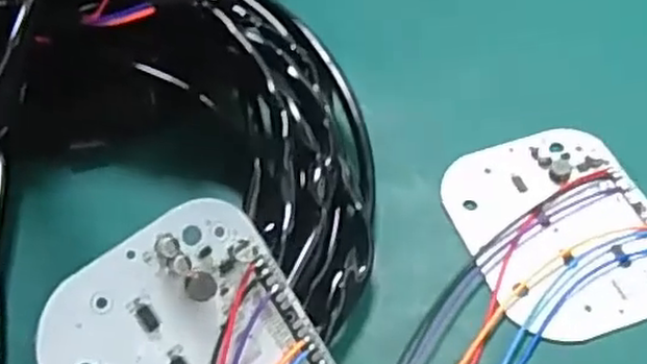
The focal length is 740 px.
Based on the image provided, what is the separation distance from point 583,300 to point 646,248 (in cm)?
3.9

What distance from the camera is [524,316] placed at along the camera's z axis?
296 millimetres

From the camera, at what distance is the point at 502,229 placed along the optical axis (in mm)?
324

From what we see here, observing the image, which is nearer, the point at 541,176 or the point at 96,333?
the point at 96,333

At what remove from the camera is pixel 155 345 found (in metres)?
0.237

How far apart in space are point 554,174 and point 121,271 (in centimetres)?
20.3

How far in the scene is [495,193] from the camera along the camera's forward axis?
0.337 metres

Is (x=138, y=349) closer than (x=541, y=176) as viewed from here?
Yes

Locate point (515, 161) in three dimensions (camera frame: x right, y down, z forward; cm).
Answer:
(9.0, -0.9, 34.8)

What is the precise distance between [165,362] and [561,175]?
0.199m

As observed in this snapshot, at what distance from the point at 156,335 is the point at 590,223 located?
0.192 meters

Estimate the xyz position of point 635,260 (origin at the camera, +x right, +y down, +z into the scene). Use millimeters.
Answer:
(130, 33, 310)

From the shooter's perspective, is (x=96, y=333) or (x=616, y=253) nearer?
(x=96, y=333)

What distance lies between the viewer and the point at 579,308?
297mm

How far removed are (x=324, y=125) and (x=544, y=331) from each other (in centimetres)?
12.4

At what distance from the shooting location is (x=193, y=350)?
0.800 ft

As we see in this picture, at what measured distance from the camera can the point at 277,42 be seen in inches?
13.42

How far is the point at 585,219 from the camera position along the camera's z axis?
324 mm

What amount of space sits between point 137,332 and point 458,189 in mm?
166

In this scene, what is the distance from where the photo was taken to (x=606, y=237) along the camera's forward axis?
31.7 centimetres

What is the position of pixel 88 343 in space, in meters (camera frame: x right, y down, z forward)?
(-0.073, 0.050, 0.227)
